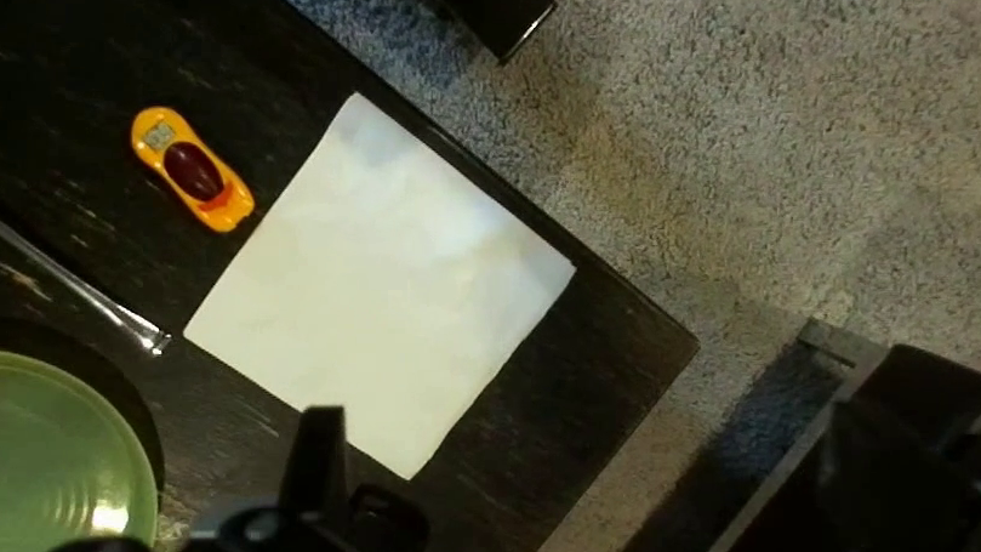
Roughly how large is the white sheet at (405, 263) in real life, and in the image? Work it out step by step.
True size ≈ 16.4 cm
Endpoints: (299, 407), (467, 179)
Size in pixels = √((467 - 299)² + (407 - 179)²) = 283 px
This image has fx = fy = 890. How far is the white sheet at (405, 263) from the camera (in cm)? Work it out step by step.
Distance = focal length × true size / size in pixels = 890 × 16.4 / 283 = 51.6 cm
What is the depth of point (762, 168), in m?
0.954
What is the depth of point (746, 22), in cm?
91.3
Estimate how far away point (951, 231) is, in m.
1.014
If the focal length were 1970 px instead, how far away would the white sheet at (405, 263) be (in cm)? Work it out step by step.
Distance = focal length × true size / size in pixels = 1970 × 16.4 / 283 = 114.2 cm
